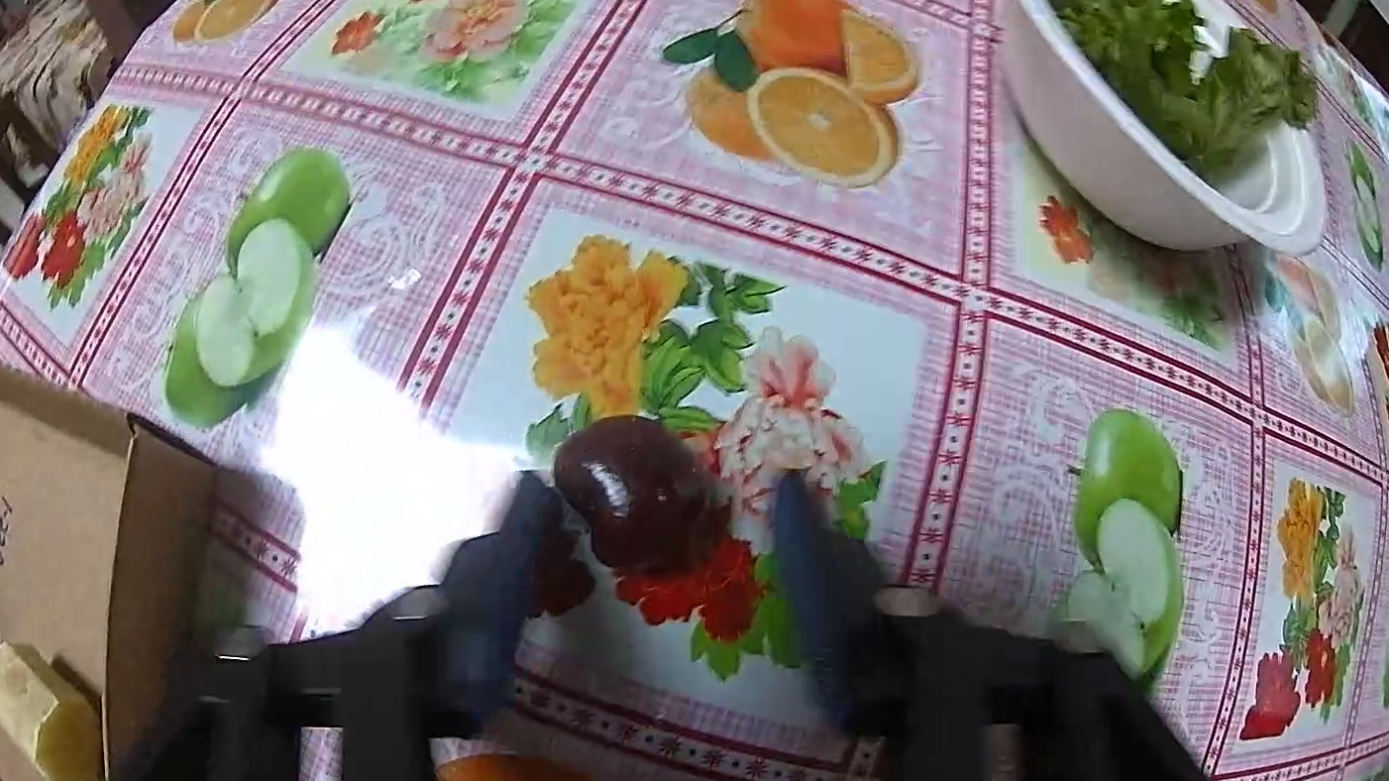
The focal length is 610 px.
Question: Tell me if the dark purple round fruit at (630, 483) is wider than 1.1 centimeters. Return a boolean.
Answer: True

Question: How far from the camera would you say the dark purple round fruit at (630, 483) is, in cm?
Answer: ~10.5 centimeters.

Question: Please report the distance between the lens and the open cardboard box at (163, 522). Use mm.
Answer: ~98 millimeters.

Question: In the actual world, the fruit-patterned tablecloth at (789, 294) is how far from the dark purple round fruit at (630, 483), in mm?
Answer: ~63 millimeters.

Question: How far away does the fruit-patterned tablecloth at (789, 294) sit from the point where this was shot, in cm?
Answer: ~14.3 centimeters.

